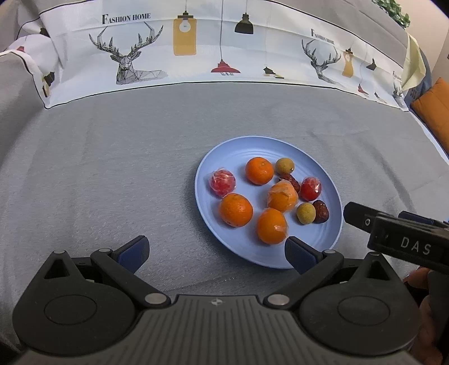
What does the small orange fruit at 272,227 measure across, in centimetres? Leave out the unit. 3.4
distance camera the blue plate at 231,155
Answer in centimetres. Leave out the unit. 29.6
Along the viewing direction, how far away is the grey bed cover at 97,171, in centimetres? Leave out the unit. 25.6
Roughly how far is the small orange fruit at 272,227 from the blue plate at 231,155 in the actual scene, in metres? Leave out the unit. 0.126
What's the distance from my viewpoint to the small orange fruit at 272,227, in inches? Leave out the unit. 8.5
